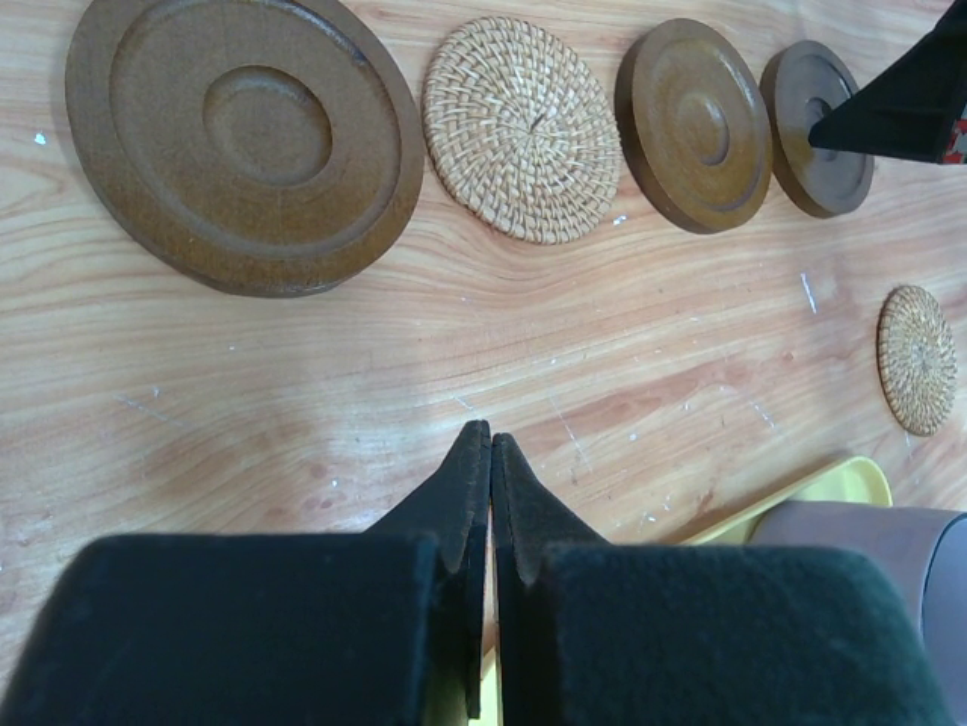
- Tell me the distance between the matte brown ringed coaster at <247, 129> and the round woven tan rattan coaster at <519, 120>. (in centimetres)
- 11.1 centimetres
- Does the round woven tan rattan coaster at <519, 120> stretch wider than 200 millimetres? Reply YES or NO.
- NO
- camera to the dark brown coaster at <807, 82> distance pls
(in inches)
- 14.2 inches
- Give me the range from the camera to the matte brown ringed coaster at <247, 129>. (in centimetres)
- 19.0 centimetres
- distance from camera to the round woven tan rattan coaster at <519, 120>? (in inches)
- 9.8 inches
